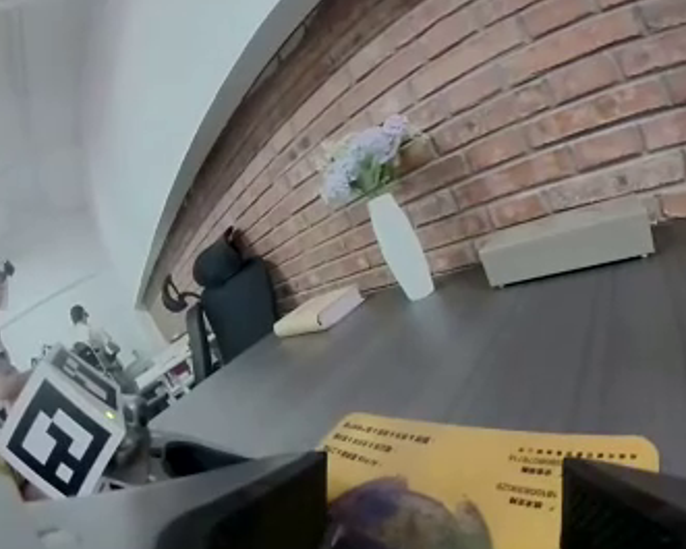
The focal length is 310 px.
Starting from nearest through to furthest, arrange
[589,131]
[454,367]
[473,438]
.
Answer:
[473,438], [454,367], [589,131]

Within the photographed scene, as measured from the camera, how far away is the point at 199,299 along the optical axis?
1648mm

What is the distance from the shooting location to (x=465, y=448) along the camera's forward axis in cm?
19.1

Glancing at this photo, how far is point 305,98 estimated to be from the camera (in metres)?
0.787

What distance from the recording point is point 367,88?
648 mm

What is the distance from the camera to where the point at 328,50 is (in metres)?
0.680

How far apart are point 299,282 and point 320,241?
0.775ft

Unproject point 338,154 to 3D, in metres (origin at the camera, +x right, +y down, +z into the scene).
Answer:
(-0.013, -0.207, 0.539)

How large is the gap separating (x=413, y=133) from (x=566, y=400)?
588 millimetres

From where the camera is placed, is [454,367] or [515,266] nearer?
[454,367]

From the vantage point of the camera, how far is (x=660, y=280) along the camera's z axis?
222mm

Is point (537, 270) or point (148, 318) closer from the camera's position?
point (537, 270)

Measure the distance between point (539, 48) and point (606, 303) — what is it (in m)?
0.430

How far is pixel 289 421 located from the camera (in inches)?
15.31

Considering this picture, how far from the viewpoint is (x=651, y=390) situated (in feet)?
0.426

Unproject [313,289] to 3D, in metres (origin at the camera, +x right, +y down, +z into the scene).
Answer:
(-0.101, 0.049, 1.102)

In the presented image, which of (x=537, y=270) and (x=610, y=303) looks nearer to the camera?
(x=610, y=303)

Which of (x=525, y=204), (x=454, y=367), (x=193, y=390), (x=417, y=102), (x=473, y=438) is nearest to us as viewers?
(x=473, y=438)

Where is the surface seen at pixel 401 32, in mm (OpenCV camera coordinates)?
(85, -486, 543)

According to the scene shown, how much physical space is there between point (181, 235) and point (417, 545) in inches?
80.63

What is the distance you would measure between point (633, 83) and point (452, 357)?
49.5 cm

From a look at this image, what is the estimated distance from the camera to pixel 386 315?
0.605 metres

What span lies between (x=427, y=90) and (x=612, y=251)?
0.455 meters
